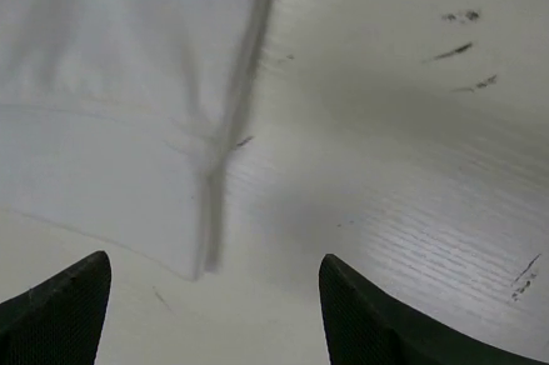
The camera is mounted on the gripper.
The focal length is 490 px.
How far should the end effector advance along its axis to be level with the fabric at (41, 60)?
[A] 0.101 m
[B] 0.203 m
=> A
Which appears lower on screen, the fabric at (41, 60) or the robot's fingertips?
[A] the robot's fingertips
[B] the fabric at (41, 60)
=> A
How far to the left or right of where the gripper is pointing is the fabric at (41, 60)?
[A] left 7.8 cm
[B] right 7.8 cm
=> A
